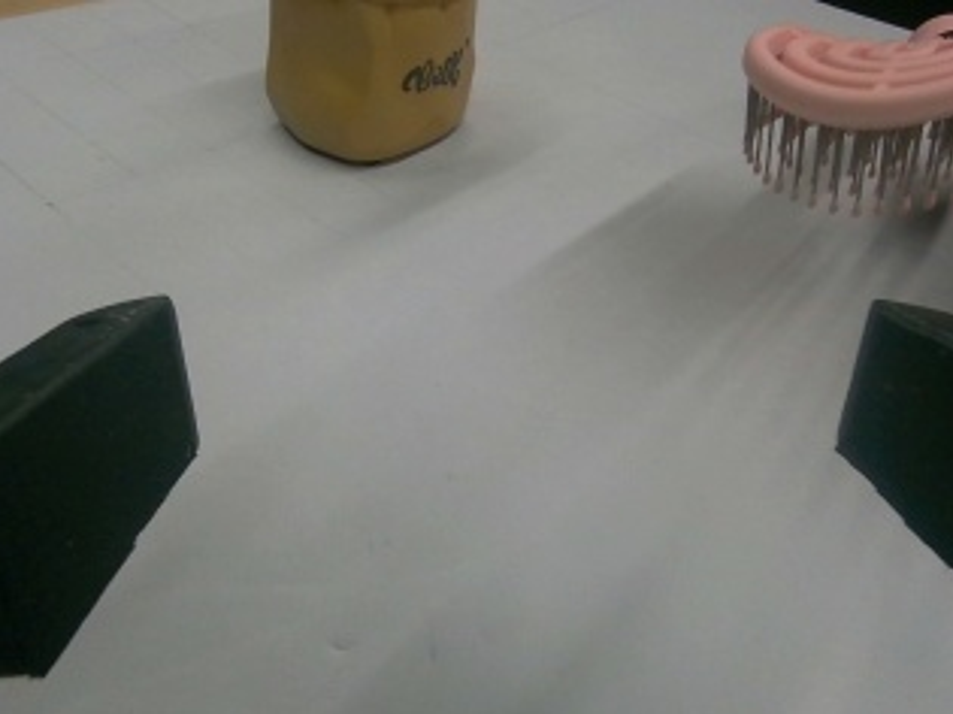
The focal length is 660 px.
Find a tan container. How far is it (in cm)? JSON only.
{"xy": [370, 65], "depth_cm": 23.0}
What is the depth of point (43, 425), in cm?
6.1
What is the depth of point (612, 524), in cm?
16.1
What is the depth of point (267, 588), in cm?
14.0
